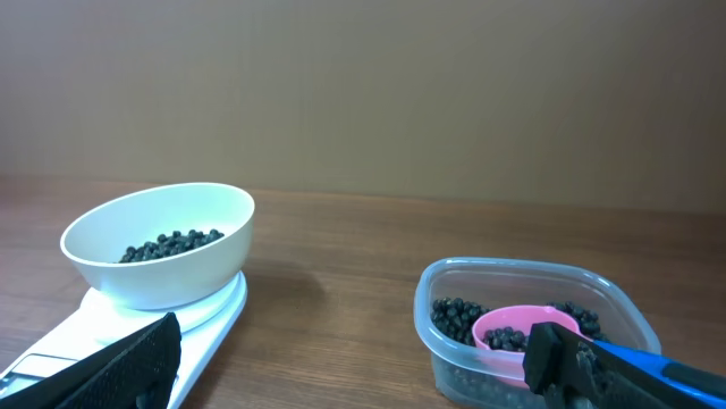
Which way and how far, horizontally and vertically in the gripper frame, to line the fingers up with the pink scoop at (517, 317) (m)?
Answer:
Shift 0.130 metres right and 0.141 metres down.
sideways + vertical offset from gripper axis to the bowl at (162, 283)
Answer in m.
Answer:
The alignment correction needed for the bowl at (162, 283) in the gripper's own frame is 0.160 metres left and 0.110 metres down.
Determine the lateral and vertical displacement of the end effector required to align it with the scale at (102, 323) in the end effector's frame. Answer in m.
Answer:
The gripper should go 0.227 metres left and 0.157 metres down.
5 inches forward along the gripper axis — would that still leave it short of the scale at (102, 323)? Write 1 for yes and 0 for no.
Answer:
1
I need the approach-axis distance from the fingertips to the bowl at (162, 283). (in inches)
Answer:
6.7 inches along the approach axis.
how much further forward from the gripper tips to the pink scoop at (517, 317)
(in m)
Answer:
Approx. 0.166 metres.
